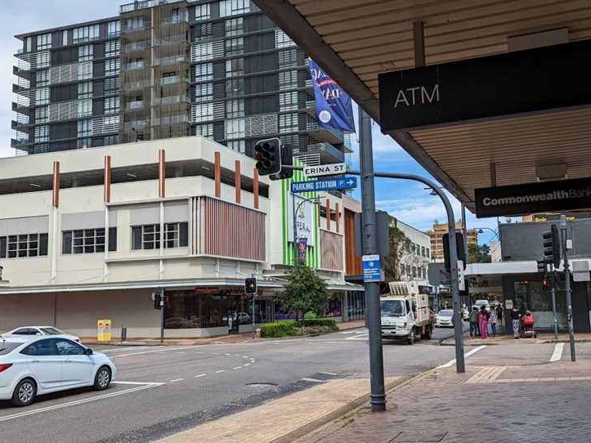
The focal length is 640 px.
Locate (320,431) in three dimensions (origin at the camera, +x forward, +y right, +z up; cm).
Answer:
(967, 38, -315)

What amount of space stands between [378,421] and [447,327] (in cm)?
4062

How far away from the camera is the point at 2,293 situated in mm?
45108

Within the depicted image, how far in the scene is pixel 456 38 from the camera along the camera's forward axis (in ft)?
19.5

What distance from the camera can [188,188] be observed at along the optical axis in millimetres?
40854

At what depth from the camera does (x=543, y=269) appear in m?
22.2

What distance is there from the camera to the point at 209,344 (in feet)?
116

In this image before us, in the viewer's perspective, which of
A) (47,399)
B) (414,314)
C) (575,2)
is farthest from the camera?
(414,314)

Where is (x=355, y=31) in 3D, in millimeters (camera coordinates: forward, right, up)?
(5742, 540, 1697)

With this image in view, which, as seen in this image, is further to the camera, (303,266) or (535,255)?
(303,266)

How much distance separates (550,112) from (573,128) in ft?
13.7

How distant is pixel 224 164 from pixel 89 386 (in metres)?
30.0

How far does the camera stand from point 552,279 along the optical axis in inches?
762

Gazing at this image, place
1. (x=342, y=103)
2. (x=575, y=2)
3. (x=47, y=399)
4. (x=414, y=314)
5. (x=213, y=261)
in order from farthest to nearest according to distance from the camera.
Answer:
(x=213, y=261) → (x=414, y=314) → (x=47, y=399) → (x=342, y=103) → (x=575, y=2)

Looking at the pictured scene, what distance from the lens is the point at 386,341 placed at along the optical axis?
3289 centimetres

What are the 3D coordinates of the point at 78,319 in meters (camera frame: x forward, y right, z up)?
(44.70, -14.88, -6.74)

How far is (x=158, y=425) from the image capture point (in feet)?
36.9

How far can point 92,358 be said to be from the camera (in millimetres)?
15798

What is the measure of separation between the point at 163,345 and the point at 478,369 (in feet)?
74.7

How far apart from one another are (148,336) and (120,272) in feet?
14.9

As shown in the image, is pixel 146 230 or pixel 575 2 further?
pixel 146 230

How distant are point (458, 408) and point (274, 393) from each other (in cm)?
529

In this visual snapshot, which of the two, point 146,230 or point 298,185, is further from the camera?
point 146,230
